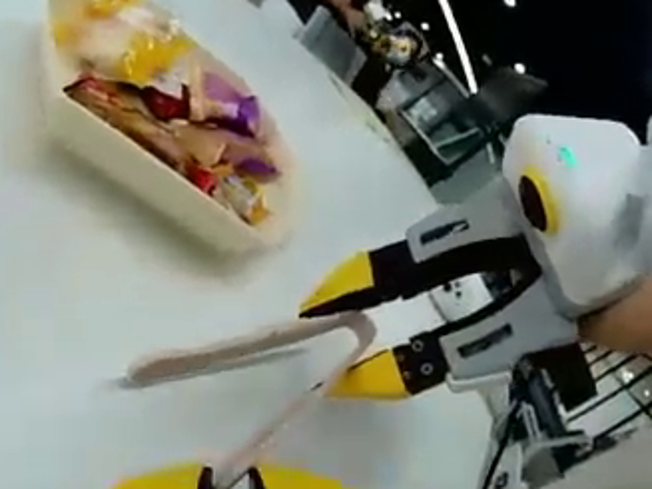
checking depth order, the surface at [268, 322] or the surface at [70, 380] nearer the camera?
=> the surface at [70, 380]
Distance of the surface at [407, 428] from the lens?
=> 0.300 m
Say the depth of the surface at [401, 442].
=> 0.278 m
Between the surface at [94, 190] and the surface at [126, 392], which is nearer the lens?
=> the surface at [126, 392]
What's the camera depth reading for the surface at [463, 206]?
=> 0.216 m
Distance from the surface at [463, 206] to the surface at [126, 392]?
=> 0.180 m
